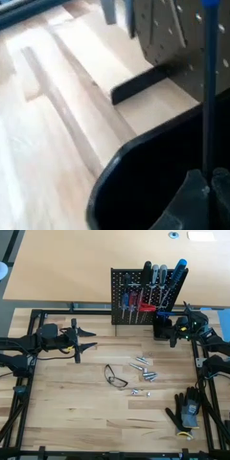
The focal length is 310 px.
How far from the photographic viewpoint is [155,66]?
0.344 m

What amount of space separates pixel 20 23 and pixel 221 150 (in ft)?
2.055

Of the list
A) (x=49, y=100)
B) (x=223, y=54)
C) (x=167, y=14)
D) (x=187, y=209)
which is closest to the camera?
(x=187, y=209)

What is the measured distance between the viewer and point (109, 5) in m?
0.226

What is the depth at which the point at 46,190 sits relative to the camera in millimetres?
296

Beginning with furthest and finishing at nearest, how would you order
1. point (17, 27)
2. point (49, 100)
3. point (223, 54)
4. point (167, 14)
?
point (17, 27) > point (49, 100) > point (167, 14) > point (223, 54)

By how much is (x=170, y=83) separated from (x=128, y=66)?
8.0 centimetres

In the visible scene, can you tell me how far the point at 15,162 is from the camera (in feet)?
1.127

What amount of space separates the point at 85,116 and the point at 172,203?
0.954 feet

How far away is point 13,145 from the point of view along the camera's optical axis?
0.370m

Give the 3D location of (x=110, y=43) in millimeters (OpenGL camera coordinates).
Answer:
(-4, 107, -482)

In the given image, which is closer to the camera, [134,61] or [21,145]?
[21,145]

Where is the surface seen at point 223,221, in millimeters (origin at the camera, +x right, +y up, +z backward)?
(28, -27, -74)

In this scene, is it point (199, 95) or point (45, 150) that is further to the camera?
point (45, 150)

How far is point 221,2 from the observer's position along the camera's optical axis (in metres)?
0.172

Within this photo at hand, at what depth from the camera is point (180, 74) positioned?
0.288 m

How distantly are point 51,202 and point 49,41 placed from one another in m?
0.351

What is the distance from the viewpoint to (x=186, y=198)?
0.077m

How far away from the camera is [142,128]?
31.2 centimetres

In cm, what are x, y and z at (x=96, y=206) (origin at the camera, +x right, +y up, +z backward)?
(-0.7, -3.9, -13.4)

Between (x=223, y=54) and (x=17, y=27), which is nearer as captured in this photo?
(x=223, y=54)
